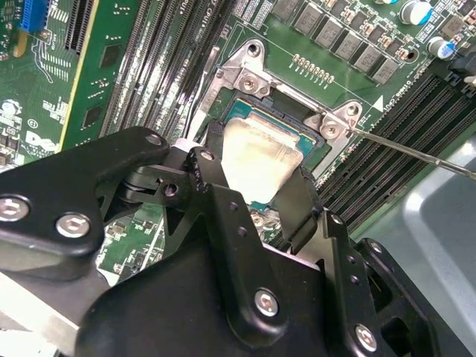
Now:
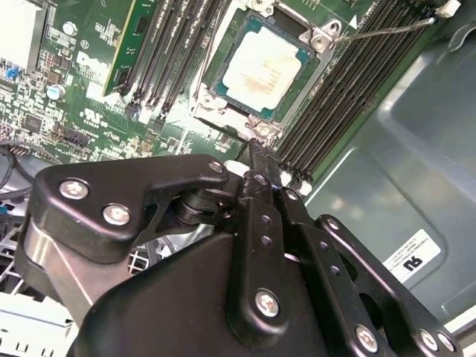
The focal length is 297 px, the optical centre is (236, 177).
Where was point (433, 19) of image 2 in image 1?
out of view
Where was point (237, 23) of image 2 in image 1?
[222, 103]
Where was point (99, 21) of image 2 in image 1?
[47, 98]
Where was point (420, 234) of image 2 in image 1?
out of view
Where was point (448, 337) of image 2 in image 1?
out of view
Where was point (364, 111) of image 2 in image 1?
[386, 203]
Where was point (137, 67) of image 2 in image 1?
hidden
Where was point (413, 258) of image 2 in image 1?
out of view
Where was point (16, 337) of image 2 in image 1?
out of view
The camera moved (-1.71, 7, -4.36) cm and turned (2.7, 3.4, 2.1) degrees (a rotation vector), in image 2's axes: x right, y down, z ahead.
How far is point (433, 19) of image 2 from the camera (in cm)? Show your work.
Match in image 1: out of view, so can't triangulate
Estimated depth ≈ 18.2 cm
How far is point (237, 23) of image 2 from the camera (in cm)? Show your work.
Match in image 1: (222, 103)
Lens distortion: small
Corrected for the turn = (222, 103) rotated by (-2.7, -3.4, -2.1) degrees = (202, 118)
Parallax in y = 118 - 23 = 95 px
Pixels from centre = 118 - 177 = -59 px
Depth = (focal length · move down - pixels from centre · move ahead) / parallax = (297 · 7 - (-59) · (-4.36)) / 95 = (2079 - 257.24) / 95 = 1821.76 / 95 = 19.2 cm
